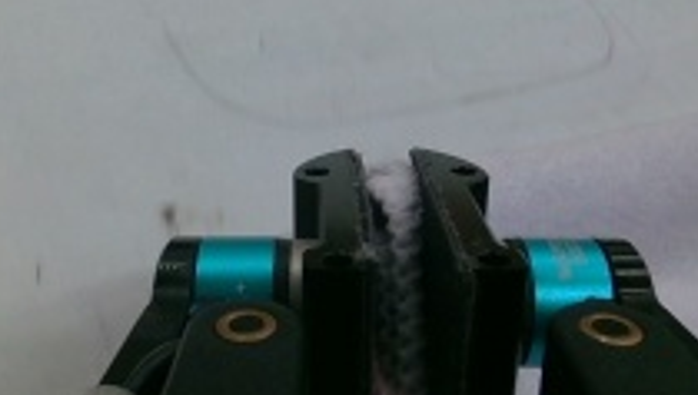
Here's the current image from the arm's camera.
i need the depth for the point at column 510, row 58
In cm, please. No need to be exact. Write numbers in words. Twenty-one centimetres
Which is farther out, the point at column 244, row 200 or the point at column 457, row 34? The point at column 457, row 34
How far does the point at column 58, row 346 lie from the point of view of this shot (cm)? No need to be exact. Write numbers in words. Twelve centimetres
